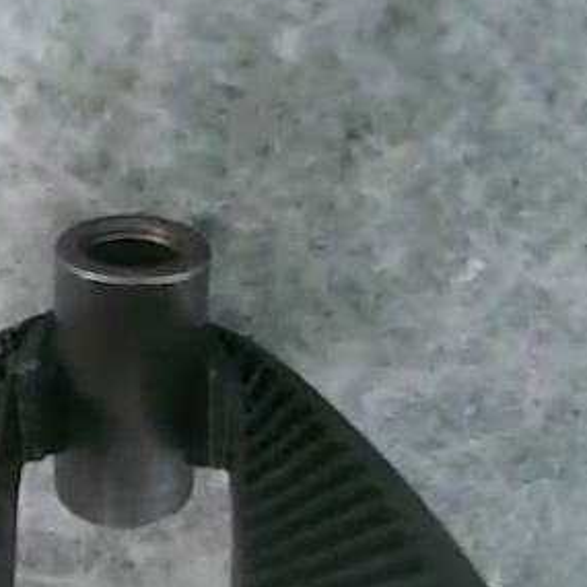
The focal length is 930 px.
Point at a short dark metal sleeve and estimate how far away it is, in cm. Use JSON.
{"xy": [128, 270], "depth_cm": 10.6}
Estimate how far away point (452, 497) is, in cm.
13.6
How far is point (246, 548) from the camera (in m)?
0.09
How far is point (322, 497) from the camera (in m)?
0.09
